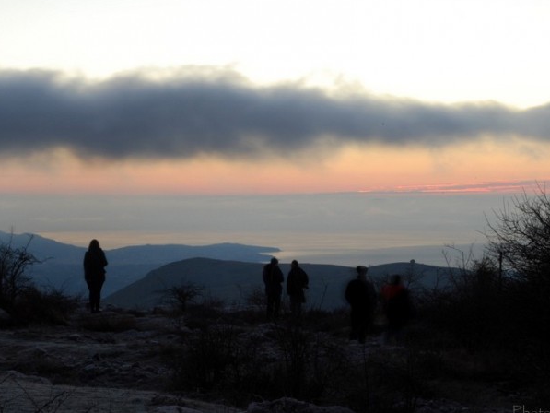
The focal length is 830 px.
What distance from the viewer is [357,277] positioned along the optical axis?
1888cm

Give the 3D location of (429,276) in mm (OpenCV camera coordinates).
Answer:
(6067, 2729, 32577)

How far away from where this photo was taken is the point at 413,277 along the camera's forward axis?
2984cm

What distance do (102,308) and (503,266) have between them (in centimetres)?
1639

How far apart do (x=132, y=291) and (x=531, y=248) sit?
60443 millimetres

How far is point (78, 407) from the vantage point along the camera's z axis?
34.4 ft

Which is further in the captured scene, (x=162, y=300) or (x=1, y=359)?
(x=162, y=300)

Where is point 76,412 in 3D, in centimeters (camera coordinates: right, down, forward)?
(-243, 253, 1011)

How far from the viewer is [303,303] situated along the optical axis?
2259cm

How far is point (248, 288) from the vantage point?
37.4 m

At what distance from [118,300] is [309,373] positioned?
57201 millimetres

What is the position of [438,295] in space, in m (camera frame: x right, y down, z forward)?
(4.22, 2.30, 21.51)

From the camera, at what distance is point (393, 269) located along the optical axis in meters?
36.2

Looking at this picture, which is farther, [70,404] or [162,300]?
[162,300]

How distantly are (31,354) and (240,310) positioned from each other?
13.0 meters

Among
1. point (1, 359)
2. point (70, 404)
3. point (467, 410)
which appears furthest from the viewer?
point (1, 359)

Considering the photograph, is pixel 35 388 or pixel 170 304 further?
pixel 170 304

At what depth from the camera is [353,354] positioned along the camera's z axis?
16881 mm

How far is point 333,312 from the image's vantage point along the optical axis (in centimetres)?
3042

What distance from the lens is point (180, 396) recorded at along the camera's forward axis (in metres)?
11.9

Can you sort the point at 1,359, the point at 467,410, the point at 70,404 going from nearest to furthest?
the point at 70,404 < the point at 467,410 < the point at 1,359

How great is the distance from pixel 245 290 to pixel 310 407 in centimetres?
2637

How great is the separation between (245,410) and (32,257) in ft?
51.3
